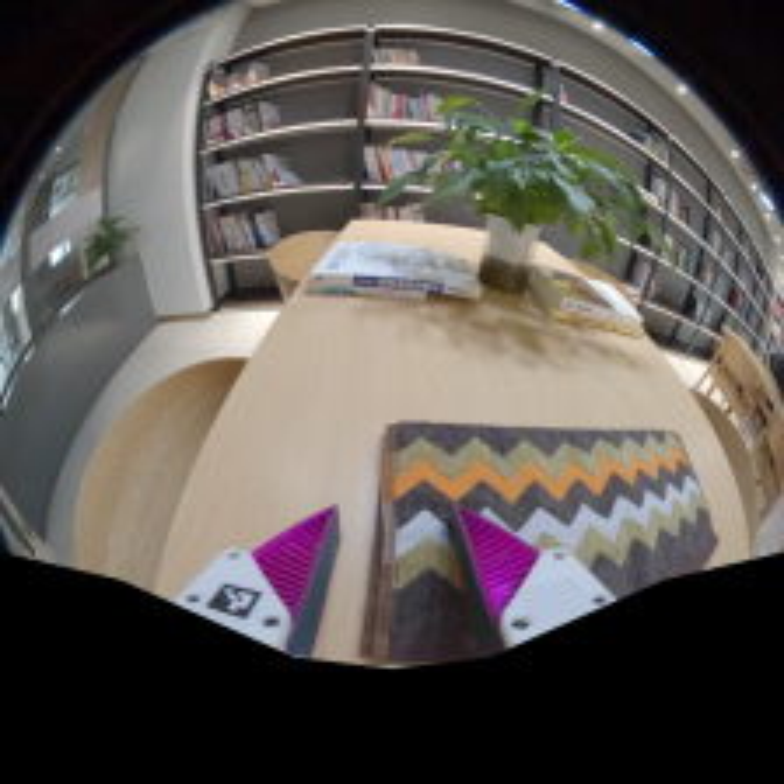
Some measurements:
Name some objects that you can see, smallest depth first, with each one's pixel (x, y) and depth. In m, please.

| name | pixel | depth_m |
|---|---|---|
| zigzag patterned cloth | [628, 505] | 0.184 |
| green potted plant | [526, 180] | 0.266 |
| book | [561, 295] | 0.426 |
| book | [348, 264] | 0.460 |
| wooden chair | [292, 260] | 0.757 |

